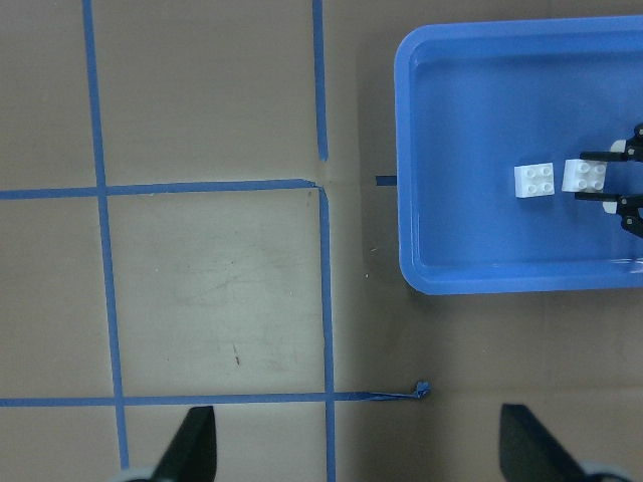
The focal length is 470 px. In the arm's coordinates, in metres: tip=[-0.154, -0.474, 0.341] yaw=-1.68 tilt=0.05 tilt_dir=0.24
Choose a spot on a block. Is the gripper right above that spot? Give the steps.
Block: at (534, 178)
Where the gripper would land: (343, 273)
Error right in the image ≈ 0.197 m
Error up in the image ≈ 0.097 m
Image right, in the arm's axes = (cos(yaw), sin(yaw)) = (cos(-1.68), sin(-1.68)) = (-0.109, -0.994)
Image up, in the arm's axes = (-sin(yaw), cos(yaw)) = (0.994, -0.109)
Move = error right * image right + error up * image up = 0.197 * (-0.109, -0.994) + 0.097 * (0.994, -0.109) = (0.075, -0.206) m
Target = tip + move = (-0.154, -0.474) + (0.075, -0.206) = (-0.079, -0.680) m
Length of the move = sqrt(0.075^2 + (-0.206)^2) = 0.219 m
Lined up (within 0.02 m)? 0.219 >= 0.02, so no
